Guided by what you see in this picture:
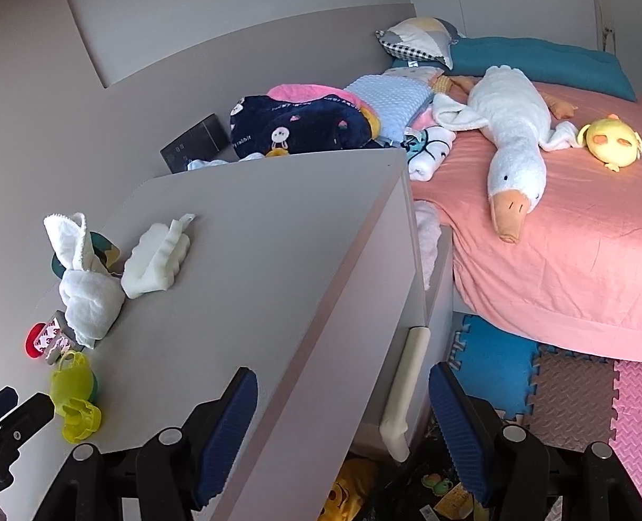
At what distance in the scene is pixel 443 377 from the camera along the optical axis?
96 mm

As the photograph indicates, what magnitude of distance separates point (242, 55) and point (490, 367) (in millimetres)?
1113

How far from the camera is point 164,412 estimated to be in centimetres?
17.4

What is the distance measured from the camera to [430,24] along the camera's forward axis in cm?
140.1

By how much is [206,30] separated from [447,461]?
1.203 meters

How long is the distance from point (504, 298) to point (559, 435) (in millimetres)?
421

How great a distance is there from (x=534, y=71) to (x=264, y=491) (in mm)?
1891

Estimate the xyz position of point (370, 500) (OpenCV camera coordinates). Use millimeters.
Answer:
(89, 458, 489)

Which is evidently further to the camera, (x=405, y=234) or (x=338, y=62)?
(x=338, y=62)

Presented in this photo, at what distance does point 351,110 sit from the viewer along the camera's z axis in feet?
1.843

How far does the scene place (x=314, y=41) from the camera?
0.954 metres

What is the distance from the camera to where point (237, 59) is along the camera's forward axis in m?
0.695

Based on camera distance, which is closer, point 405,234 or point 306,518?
point 306,518

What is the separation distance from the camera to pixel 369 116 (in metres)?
0.652

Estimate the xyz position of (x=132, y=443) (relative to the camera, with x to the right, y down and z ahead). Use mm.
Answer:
(-128, 116, 162)

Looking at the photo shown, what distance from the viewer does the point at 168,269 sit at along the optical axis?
0.851ft

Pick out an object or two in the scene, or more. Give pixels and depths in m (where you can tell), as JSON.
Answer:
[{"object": "pink bed", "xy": [605, 230], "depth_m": 0.500}, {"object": "white goose plush", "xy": [510, 134], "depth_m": 0.671}, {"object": "black trash bag", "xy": [420, 518], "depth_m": 0.552}, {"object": "yellow chick plush", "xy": [609, 140]}]

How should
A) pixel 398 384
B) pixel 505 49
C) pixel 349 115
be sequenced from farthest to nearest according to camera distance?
pixel 505 49 > pixel 349 115 > pixel 398 384
